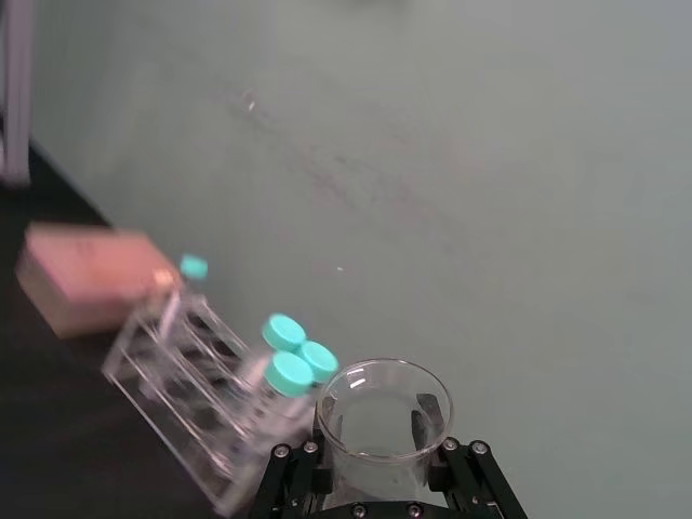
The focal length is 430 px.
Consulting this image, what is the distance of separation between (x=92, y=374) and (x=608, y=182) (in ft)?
2.10

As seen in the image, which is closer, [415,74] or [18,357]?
[18,357]

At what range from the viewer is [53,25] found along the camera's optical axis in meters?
0.99

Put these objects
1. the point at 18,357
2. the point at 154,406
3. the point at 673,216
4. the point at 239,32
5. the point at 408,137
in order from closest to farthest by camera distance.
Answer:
the point at 18,357
the point at 154,406
the point at 673,216
the point at 408,137
the point at 239,32

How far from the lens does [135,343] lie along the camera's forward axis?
0.35 metres

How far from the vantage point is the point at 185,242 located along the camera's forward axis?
0.82m

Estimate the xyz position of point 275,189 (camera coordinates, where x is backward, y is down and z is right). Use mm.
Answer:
(-759, -125, -124)

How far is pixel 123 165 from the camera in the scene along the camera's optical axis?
0.89 metres

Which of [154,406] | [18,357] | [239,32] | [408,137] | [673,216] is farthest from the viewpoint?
[239,32]

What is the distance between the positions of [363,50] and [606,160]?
0.41 metres

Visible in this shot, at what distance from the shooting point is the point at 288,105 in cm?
75.8

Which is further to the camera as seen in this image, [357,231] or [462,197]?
[357,231]

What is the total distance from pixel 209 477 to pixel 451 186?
1.650 feet

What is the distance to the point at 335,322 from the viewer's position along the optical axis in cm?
70.6

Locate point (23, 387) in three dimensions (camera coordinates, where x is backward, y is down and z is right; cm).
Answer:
(-28.6, 8.7, -21.8)

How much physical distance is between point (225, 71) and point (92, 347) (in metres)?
0.64

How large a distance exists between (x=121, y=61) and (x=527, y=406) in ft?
3.35

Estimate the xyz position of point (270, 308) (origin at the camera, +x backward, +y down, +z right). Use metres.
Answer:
(-0.751, 0.086, -0.131)

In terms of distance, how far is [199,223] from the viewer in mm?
814

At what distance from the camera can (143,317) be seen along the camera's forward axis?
1.190 ft

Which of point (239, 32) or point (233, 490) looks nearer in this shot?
point (233, 490)

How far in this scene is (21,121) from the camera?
48.9cm

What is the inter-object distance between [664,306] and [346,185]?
480 mm
